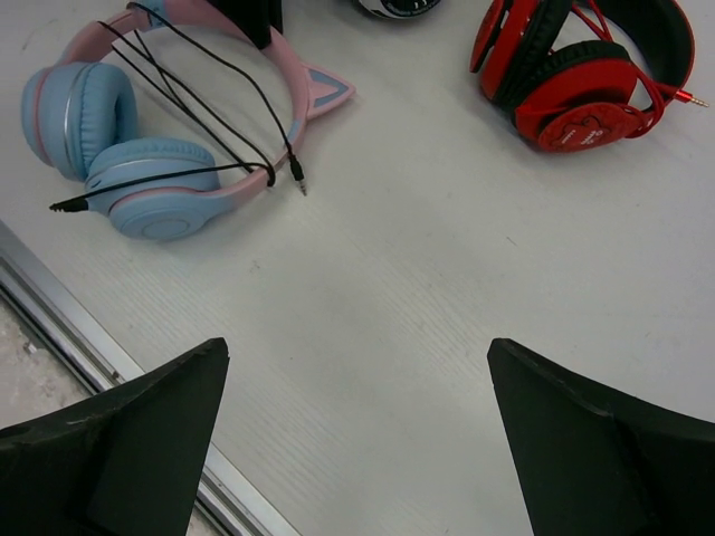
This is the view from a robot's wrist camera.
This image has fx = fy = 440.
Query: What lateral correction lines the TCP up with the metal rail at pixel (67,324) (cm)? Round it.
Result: left 23 cm
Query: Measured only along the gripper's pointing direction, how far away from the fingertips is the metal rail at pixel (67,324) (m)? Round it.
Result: 0.11 m
